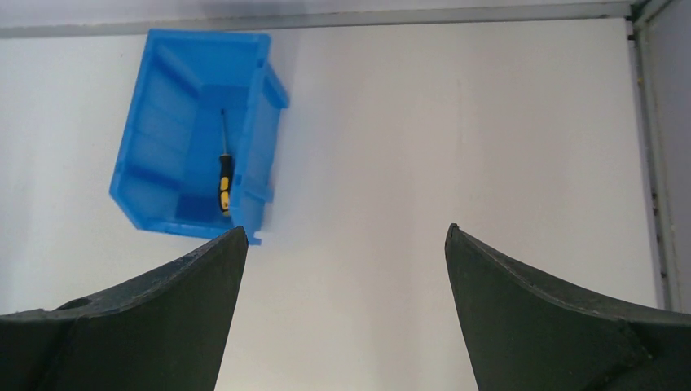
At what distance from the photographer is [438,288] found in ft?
1.420

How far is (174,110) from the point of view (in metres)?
0.463

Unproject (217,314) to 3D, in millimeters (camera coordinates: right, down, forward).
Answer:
(-43, 39, 115)

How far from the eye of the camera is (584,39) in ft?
1.547

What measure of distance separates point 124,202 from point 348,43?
35.8cm

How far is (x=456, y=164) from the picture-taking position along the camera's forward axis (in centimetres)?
45.8

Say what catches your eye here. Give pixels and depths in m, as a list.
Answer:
- blue bin (158,130): 0.437 m

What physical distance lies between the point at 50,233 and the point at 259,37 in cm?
42.0

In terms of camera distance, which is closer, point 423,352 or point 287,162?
point 423,352

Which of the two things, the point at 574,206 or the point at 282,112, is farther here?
the point at 282,112

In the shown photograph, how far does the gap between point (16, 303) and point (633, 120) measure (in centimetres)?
87.1

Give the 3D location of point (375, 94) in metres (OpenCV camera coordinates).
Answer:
(0.037, -0.140, 0.487)

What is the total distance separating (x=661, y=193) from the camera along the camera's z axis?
451 millimetres

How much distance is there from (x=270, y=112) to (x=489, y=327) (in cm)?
41.5

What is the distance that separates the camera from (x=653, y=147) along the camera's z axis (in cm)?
45.3

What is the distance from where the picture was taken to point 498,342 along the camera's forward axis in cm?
9.7

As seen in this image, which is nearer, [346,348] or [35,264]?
[346,348]

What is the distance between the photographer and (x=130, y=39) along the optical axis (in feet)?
1.798
